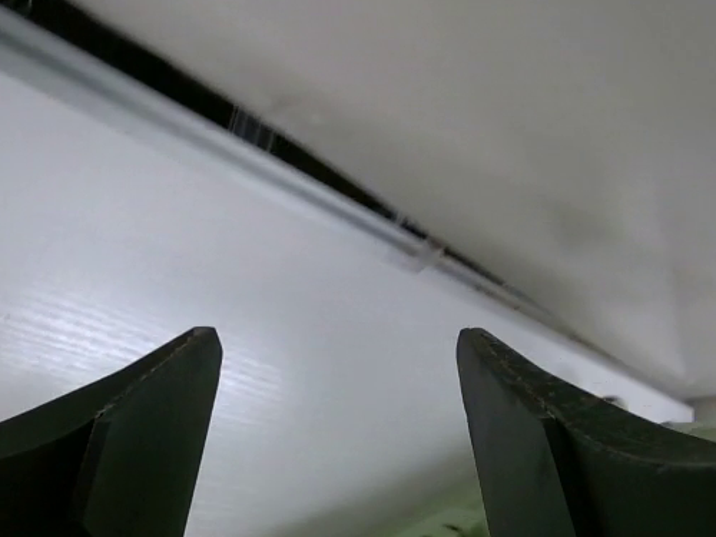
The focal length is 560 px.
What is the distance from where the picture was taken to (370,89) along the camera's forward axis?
299 millimetres

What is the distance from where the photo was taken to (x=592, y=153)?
316mm

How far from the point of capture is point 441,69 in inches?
10.76

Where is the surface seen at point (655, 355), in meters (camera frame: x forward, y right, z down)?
(0.662, 0.354, 0.104)

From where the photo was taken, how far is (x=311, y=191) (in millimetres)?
370

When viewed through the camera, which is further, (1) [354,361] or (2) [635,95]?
(1) [354,361]

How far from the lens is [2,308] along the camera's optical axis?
243 millimetres

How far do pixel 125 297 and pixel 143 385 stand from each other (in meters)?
0.197

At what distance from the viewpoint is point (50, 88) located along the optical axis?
0.270 metres

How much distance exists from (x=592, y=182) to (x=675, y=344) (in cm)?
36.5

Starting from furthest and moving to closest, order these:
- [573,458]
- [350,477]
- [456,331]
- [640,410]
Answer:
1. [640,410]
2. [456,331]
3. [350,477]
4. [573,458]

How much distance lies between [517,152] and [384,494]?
0.788 feet

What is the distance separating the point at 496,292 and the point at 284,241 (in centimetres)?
23.7

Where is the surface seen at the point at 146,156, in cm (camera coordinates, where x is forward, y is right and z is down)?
(29.8, -11.2, -5.9)

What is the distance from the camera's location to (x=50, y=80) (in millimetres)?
270

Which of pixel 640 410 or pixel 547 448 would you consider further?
pixel 640 410

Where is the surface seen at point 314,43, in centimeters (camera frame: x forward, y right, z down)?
(27.3, -2.1, -10.9)

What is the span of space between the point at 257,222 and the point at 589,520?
294 millimetres

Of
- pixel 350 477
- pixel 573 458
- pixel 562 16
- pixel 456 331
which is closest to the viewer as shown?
pixel 573 458

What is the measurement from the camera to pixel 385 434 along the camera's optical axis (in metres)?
0.387

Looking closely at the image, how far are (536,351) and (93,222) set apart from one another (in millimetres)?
416

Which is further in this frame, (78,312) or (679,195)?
(679,195)

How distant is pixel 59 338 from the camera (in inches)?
10.11
